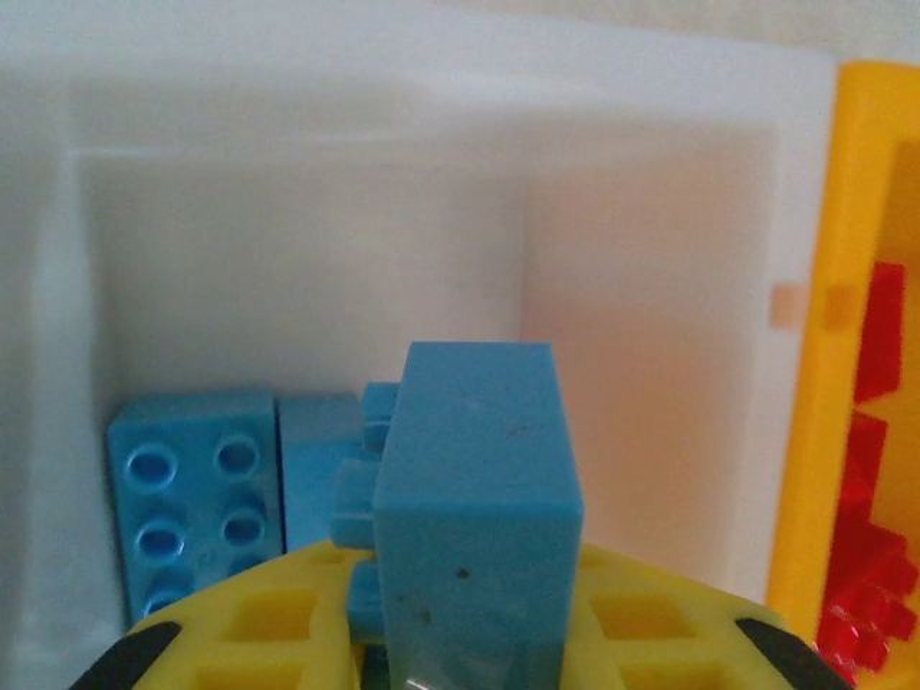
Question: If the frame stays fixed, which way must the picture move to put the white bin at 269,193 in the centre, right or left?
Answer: Right.

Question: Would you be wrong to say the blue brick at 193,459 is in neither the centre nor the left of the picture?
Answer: Yes.

